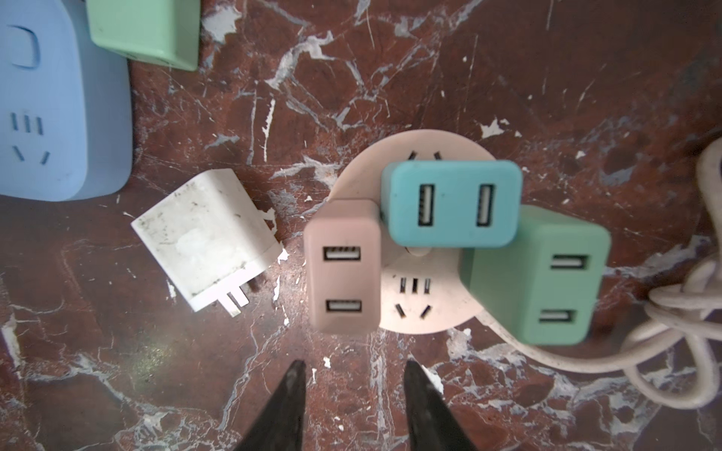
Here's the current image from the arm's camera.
Measured from the camera, the closer of the round pink power strip at (422,308) and the green adapter at (539,277) is the green adapter.
Measured from the camera, the closer of the teal adapter at (453,203) and the spot at pixel (322,364) is the teal adapter at (453,203).
The scene depth at the pink plug at (343,265) is 8.4 cm.
In terms of distance to the camera, between the spot at pixel (619,305) and the spot at pixel (629,93) the larger belongs to the spot at pixel (619,305).
Looking through the camera, the spot at pixel (575,193) is about 14.8 cm away.
Looking through the camera, the spot at pixel (647,412) is about 17.8 cm away.
